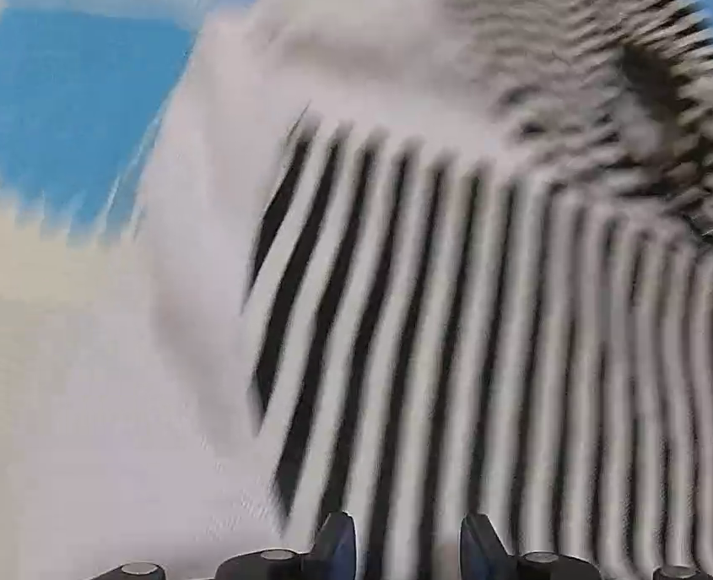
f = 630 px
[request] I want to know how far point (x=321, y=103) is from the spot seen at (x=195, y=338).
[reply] 12.6 cm.
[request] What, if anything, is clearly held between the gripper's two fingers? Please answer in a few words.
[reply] Nothing is clearly held.
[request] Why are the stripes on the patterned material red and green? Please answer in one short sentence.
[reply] The stripes are not red and green; they are black and white.
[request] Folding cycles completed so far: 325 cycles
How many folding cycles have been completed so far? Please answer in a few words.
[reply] 325 cycles
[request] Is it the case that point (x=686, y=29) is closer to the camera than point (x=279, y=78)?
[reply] No.
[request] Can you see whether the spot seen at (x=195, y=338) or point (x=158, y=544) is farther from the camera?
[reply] The spot seen at (x=195, y=338).
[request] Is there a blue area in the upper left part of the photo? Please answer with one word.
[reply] Yes
